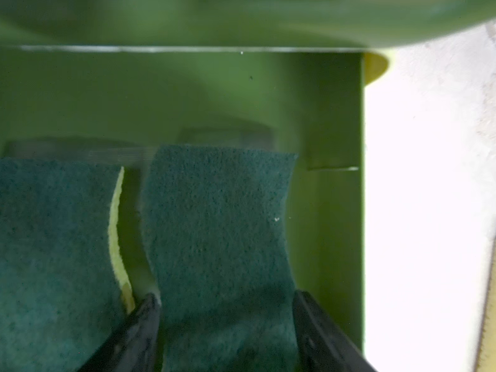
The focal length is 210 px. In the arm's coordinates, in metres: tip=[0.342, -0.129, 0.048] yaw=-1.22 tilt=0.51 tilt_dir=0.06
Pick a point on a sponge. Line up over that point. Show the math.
Sponge: pixel (35, 263)
Spot straight below the gripper: (221, 278)
Gap right in the image ≈ -0.081 m
Gap up in the image ≈ 0.020 m
Image right, in the arm's axes = (cos(yaw), sin(yaw)) = (cos(-1.22), sin(-1.22)) = (0.344, -0.939)
Image up, in the arm's axes = (-sin(yaw), cos(yaw)) = (0.939, 0.344)
Move = gap right × image right + gap up × image up = -0.081 × (0.344, -0.939) + 0.020 × (0.939, 0.344) = (-0.009, 0.083) m
Goal = tip + move = (0.342, -0.129) + (-0.009, 0.083) = (0.333, -0.046) m
Distance to move = √((-0.009)² + 0.083²) = 0.083 m
Lined up to begin with (within 0.02 m)? 0.083 ≥ 0.02, so no
